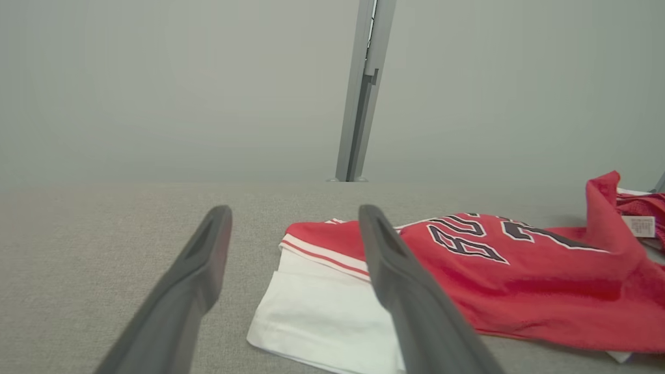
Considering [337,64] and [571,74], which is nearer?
[337,64]

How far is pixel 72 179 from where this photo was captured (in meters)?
0.66

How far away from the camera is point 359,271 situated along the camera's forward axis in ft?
0.89

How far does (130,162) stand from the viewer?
674mm

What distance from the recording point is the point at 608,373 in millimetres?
233

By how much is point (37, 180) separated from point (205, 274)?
2.774 ft

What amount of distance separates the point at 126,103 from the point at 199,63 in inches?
6.89

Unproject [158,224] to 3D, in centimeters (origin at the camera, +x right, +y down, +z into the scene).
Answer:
(-18.4, 4.0, 32.2)

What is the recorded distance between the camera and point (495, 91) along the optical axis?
0.78 m

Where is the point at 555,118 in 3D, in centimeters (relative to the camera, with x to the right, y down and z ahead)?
(55.5, -17.2, 84.4)

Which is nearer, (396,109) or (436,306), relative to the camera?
(436,306)

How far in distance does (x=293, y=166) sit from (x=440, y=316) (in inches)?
28.10

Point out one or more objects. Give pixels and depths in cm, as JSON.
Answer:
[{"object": "garment", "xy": [509, 281], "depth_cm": 27.1}]

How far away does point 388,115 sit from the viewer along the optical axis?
0.76 m

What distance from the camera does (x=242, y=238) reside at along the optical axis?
0.32m

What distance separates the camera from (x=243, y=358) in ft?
0.66

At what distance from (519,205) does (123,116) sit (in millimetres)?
737

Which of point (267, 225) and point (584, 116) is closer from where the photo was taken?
point (267, 225)
